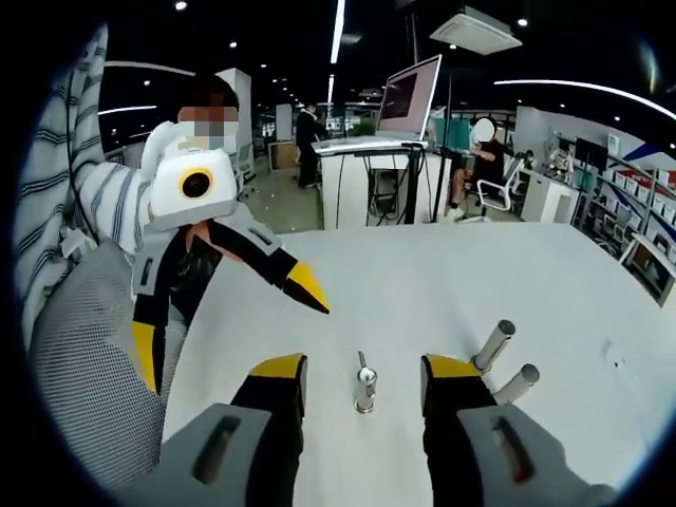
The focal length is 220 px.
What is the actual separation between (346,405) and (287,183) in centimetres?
426.5

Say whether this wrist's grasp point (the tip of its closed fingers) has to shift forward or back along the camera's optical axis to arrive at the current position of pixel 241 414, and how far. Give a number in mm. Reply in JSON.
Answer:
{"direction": "back", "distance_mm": 71}

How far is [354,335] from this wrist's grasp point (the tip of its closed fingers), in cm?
11.5

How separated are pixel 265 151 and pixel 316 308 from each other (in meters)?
5.228

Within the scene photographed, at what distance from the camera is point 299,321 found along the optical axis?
253 millimetres

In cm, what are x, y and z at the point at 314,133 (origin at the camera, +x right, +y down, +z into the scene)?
(-58.1, -189.8, 299.1)

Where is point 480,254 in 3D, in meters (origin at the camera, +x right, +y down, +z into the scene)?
(0.245, -0.009, 0.382)

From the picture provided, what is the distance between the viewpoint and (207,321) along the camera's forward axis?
0.792 ft

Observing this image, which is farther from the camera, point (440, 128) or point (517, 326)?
point (440, 128)

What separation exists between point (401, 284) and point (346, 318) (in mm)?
99

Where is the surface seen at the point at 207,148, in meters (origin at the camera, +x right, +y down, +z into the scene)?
(-0.107, -0.081, 0.125)

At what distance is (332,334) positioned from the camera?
0.239 meters

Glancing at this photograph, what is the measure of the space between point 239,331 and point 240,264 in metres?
0.153

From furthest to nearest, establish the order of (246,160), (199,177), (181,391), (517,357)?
(246,160)
(517,357)
(181,391)
(199,177)

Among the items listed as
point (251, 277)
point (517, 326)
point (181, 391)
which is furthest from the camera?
point (251, 277)

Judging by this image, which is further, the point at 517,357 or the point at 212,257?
the point at 212,257

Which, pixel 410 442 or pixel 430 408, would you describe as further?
pixel 410 442

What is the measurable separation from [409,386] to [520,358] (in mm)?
142

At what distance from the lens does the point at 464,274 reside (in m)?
0.330

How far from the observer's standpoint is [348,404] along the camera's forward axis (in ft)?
0.555

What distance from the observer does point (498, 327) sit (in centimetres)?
16.1

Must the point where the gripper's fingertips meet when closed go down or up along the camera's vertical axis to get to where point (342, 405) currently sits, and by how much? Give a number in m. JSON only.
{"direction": "down", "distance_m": 0.068}

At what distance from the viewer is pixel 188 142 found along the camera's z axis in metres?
0.122

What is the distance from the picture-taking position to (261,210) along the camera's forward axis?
2825 mm

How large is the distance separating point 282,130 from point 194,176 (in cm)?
518.4

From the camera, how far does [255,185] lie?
3825 millimetres

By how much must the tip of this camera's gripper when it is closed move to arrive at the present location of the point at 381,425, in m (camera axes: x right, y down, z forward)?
(0.021, 0.079, 0.025)
